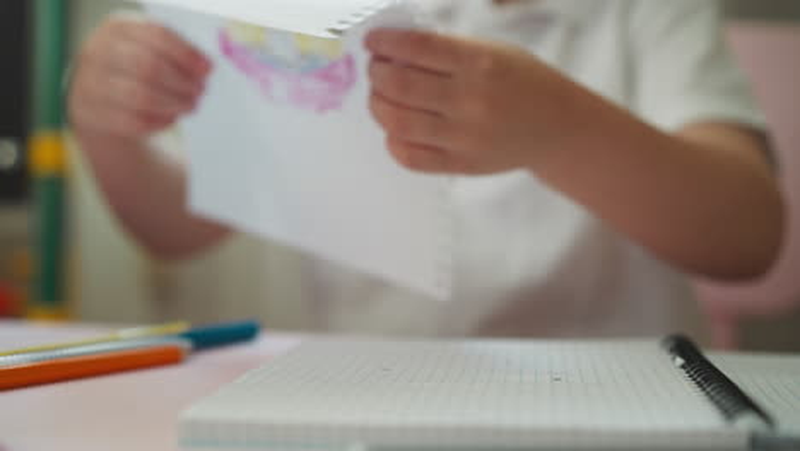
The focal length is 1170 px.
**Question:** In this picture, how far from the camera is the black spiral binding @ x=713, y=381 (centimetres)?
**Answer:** About 54.3 cm.

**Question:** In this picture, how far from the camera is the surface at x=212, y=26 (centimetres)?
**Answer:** About 75.2 cm.

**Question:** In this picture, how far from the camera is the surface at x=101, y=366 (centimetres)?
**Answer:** About 64.0 cm.

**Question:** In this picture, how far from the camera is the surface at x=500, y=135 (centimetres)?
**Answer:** About 67.1 cm.

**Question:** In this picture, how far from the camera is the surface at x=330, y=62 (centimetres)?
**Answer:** About 72.3 cm.

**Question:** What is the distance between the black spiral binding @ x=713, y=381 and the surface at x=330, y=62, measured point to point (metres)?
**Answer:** I'd say 0.312 m.

